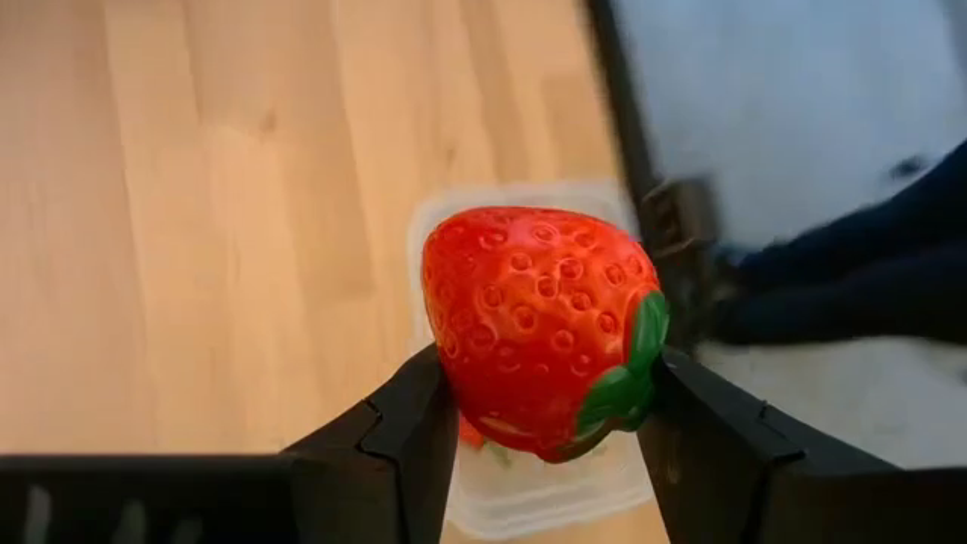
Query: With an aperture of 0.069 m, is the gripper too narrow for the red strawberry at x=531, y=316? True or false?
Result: false
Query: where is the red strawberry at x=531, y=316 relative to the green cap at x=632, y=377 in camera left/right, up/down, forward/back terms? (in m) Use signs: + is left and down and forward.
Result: (0.017, -0.010, -0.004)
